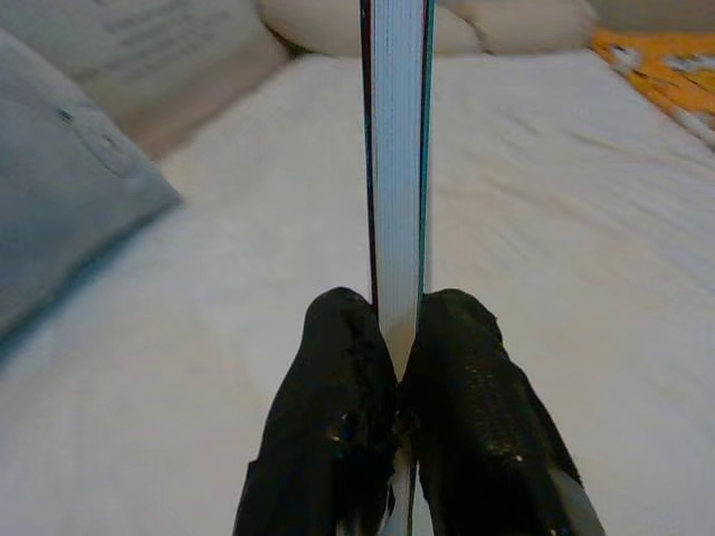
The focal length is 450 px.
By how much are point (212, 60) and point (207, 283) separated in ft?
1.721

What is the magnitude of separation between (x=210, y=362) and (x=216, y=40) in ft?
2.157

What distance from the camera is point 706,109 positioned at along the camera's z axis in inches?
27.04

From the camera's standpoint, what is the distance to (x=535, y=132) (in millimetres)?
675

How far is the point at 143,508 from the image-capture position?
0.266m

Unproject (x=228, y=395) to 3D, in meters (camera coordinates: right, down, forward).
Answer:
(-0.090, 0.092, 0.319)

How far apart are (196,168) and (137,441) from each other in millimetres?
419

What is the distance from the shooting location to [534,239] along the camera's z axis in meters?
0.458

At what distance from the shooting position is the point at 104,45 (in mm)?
566

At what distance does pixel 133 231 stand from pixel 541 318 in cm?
41.2

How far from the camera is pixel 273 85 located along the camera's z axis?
893 mm

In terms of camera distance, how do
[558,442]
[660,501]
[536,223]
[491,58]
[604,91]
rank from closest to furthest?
1. [558,442]
2. [660,501]
3. [536,223]
4. [604,91]
5. [491,58]

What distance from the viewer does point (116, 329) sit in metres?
0.371

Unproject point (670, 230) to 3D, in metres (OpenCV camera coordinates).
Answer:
(0.321, -0.036, 0.455)

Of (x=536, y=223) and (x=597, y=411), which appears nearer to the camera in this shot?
(x=597, y=411)

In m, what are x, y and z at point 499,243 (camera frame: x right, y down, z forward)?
(0.146, -0.022, 0.455)

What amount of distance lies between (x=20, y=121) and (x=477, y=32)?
0.920m

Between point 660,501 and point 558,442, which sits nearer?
point 558,442

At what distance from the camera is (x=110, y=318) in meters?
0.382

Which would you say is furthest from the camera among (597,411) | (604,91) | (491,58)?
(491,58)

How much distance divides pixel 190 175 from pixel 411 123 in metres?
0.583

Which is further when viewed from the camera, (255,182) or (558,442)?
(255,182)

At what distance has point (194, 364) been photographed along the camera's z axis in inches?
13.43
